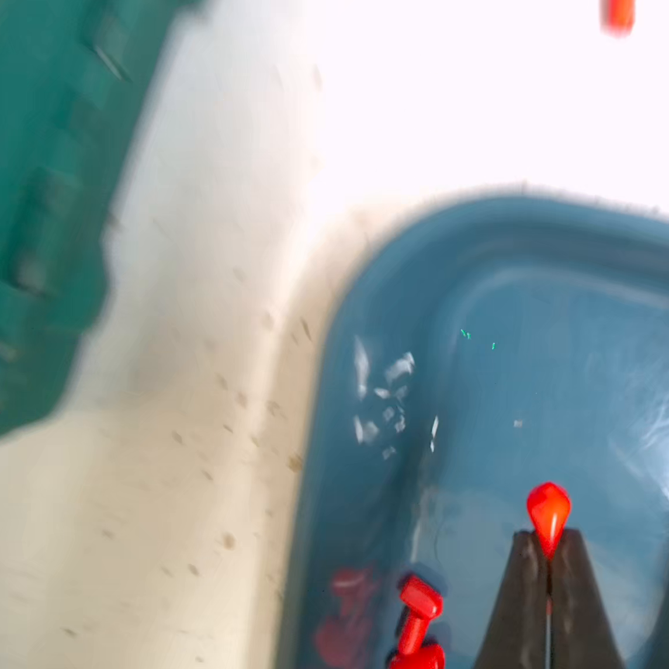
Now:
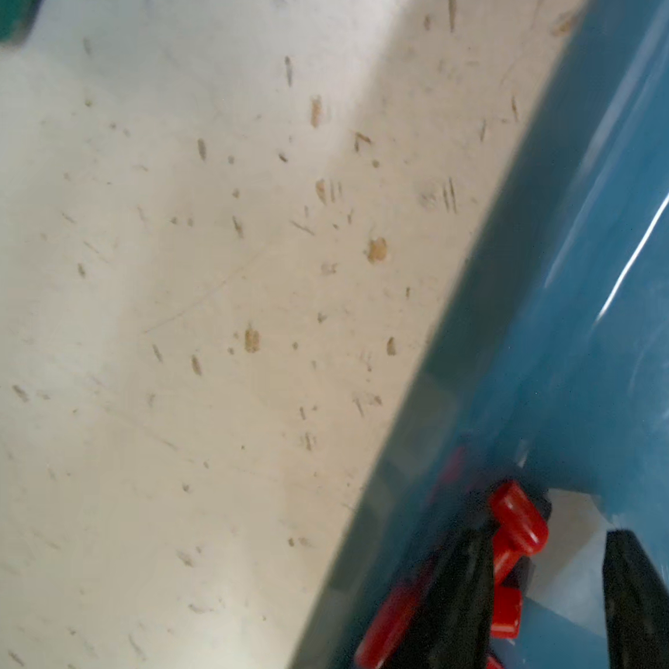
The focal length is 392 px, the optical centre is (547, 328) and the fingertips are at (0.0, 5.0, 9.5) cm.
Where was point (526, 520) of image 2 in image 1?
[426, 599]
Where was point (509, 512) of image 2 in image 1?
[409, 597]
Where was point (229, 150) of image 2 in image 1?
[193, 433]
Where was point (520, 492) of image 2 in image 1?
[418, 580]
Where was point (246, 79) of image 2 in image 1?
[197, 392]
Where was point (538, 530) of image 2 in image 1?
[437, 601]
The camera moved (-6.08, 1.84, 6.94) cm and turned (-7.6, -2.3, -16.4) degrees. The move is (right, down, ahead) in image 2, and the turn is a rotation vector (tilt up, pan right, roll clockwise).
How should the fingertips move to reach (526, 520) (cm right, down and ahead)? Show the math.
Same point in image 1: (426, 599)
Lens distortion: small
With the camera's turn undone = (426, 599) rotated by (7.6, 2.3, 16.4) degrees = (392, 488)
Disparity in x = 392 - 526 = -134 px
Pixels from centre = 392 - 547 = -155 px
Depth = (focal length × move right - pixels from centre × move ahead) / disparity = (392 × (-6.08) - (-155) × 6.94) / (-134) = (-2383.36 - (-1075.7)) / (-134) = -1307.66 / (-134) = 9.8 cm
Right of the camera ≈ -0.5 cm
Down from the camera ≈ 4.4 cm
From the fingertips = (right, down, depth) - fingertips = (-0.5, 4.4, 9.8) - (0.0, 5.0, 9.5) = (-0.5, -0.6, 0.3) cm
Would closing now pinch that exact spot? yes
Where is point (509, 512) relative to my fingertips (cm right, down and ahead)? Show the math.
Same point in image 1: (409, 597)
Lens distortion: small
With the camera's turn undone = (409, 597) rotated by (7.6, 2.3, 16.4) degrees = (378, 482)
Disparity in x = 378 - 509 = -131 px
Pixels from centre = 378 - 547 = -169 px
Depth = (focal length × move right - pixels from centre × move ahead) / disparity = (392 × (-6.08) - (-169) × 6.94) / (-131) = (-2383.36 - (-1172.86)) / (-131) = -1210.5 / (-131) = 9.2 cm
Right of the camera ≈ -0.9 cm
Down from the camera ≈ 4.1 cm
From the fingertips = (right, down, depth) - fingertips = (-0.9, 4.1, 9.2) - (0.0, 5.0, 9.5) = (-0.9, -0.9, -0.3) cm
Would closing now pinch that exact spot? maybe
